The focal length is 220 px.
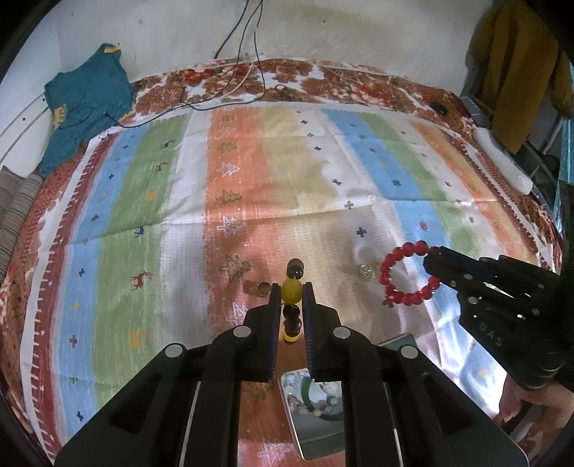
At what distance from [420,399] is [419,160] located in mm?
603

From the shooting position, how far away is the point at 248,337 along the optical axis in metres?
0.072

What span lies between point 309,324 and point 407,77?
1.249m

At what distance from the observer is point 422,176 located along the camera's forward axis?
0.449 m

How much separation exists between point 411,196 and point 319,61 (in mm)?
735

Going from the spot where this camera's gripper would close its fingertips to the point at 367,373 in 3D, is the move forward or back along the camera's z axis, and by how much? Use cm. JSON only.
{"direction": "back", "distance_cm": 7.8}

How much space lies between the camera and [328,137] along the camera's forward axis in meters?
0.479

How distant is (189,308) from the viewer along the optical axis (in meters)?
0.236

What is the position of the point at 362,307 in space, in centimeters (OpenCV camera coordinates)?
(9.3, 9.2, 26.6)

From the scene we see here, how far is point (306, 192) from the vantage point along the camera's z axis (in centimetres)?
36.5

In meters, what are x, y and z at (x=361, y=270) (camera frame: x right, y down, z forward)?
(0.099, 0.047, 0.296)

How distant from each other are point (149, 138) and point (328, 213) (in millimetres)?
469

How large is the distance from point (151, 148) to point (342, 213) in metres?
0.437

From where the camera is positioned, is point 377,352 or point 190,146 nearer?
point 377,352

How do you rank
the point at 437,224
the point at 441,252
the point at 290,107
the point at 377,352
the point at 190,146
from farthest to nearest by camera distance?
the point at 290,107 > the point at 190,146 > the point at 437,224 > the point at 441,252 > the point at 377,352

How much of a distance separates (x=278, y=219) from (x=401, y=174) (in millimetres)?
310

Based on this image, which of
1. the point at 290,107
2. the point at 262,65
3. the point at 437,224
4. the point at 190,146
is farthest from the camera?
the point at 262,65

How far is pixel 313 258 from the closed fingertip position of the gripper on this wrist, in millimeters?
174

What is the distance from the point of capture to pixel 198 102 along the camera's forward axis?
0.535 meters

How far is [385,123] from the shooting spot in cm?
58.9

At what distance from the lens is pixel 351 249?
0.314 metres

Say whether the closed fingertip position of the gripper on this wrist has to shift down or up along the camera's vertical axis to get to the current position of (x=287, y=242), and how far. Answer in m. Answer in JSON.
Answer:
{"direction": "up", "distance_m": 0.027}

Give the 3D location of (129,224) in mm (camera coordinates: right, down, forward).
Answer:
(-264, -20, 289)

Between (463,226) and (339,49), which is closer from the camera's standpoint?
(463,226)

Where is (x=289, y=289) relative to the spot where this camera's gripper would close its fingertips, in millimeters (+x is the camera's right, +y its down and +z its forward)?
(-1, -7, -15)

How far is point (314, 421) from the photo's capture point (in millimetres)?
175

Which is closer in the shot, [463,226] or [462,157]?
[463,226]
